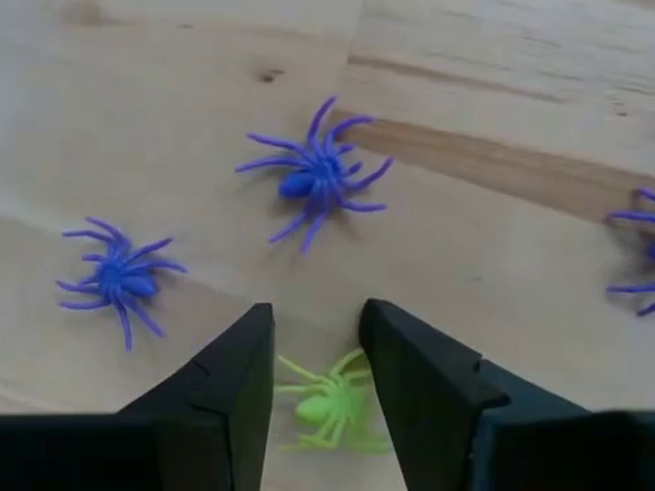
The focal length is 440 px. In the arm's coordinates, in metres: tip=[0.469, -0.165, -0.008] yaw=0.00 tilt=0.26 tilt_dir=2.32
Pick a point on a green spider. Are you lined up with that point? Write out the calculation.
Green spider: pixel (328, 407)
Going straight down, the gripper lands at: (330, 318)
Offset right in the picture ≈ 0.000 m
Offset up in the picture ≈ -0.024 m
Picture right, in the arm's axes = (cos(yaw), sin(yaw)) = (cos(0.00), sin(0.00)) = (1.000, 0.000)
Picture up, in the arm's axes = (-sin(yaw), cos(yaw)) = (0.000, 1.000)
Move = offset right × picture right + offset up × picture up = 0.000 × (1.000, 0.000) + (-0.024) × (0.000, 1.000) = (0.000, -0.024) m
New position = tip + move = (0.469, -0.165) + (0.000, -0.024) = (0.469, -0.189) m
Distance to move = √(0.000² + (-0.024)²) = 0.024 m
Lined up (within 0.02 m)? 0.024 ≥ 0.02, so no
